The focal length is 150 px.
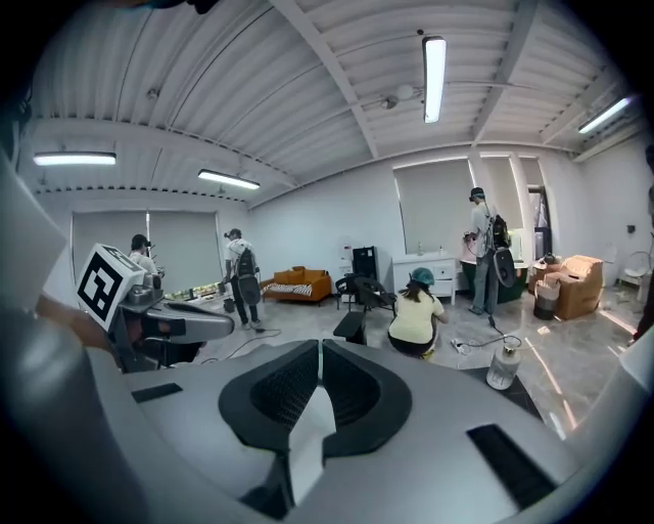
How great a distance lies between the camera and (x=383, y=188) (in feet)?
8.901

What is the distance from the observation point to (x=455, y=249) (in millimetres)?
2324

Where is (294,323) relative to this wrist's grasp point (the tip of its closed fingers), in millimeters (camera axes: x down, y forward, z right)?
(915, 2219, -454)

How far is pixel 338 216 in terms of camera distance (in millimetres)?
3136

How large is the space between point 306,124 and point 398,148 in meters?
1.690

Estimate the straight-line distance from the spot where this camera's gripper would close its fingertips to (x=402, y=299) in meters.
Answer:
1.418

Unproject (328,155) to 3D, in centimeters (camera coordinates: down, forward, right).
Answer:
(-200.7, 255.1, 8.4)

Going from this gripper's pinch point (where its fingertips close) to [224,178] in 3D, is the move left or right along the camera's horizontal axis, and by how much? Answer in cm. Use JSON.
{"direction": "left", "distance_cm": 160.6}

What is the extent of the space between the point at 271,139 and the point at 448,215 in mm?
3237

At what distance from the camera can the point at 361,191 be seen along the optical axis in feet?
9.469

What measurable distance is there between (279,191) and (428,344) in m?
3.994

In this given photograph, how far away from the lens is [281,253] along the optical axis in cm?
386.9

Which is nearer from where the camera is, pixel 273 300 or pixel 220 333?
pixel 220 333

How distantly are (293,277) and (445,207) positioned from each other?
3.416 metres

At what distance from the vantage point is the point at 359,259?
8.795 feet

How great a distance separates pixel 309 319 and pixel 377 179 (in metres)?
2.873

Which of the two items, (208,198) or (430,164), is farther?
(208,198)

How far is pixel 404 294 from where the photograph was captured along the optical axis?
1.304m

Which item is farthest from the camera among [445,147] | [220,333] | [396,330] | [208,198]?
[208,198]

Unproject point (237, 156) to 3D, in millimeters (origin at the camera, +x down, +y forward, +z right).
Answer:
(-1728, 2027, -1402)

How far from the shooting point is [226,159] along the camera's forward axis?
187.8 centimetres

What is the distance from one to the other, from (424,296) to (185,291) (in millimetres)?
4395

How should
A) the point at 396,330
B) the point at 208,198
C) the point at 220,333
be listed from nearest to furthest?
the point at 220,333, the point at 396,330, the point at 208,198

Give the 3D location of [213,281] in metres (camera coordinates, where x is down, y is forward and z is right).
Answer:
(0.498, 3.466, -2.849)

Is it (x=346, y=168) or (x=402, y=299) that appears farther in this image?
(x=346, y=168)

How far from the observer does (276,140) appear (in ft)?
6.383

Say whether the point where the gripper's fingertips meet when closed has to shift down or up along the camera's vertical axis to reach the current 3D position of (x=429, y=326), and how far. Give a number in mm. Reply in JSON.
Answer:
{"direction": "down", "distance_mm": 489}
